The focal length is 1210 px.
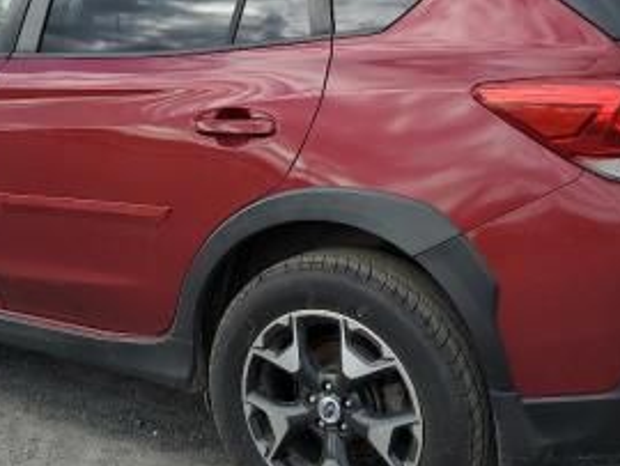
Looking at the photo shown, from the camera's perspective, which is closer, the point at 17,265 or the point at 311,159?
the point at 311,159

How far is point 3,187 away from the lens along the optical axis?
3.68 m

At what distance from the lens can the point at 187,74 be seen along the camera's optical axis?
3.34 metres

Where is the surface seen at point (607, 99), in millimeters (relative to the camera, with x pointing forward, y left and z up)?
(2839, -684, 308)

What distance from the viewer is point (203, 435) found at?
407cm

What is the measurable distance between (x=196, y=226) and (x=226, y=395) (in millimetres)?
488

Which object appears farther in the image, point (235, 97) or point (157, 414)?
point (157, 414)

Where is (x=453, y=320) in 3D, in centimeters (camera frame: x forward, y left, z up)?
(305, -36, -22)

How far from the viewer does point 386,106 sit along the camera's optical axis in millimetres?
3035

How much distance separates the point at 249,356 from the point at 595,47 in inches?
48.0

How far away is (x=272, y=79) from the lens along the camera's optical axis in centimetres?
320

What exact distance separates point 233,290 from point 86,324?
0.51 metres

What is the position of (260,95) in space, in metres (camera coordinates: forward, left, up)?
(3.20, 0.13, 0.37)

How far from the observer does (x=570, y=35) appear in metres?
2.94

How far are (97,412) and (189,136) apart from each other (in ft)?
4.40

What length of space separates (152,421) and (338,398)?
1.15 m

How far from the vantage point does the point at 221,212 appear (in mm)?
3276

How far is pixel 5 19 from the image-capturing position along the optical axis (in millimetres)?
3776

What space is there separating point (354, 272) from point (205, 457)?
110 cm

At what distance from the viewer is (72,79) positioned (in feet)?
11.6

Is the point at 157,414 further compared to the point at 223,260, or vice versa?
the point at 157,414
